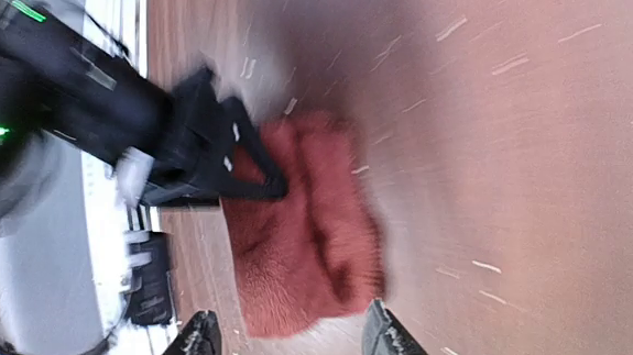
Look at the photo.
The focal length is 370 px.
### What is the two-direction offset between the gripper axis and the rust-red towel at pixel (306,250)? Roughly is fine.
Shift 1 cm to the right and 8 cm down.

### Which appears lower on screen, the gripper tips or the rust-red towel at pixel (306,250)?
In the picture, the gripper tips appear lower than the rust-red towel at pixel (306,250).

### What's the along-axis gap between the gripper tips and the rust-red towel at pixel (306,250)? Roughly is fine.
Roughly 12 cm ahead of the tips.

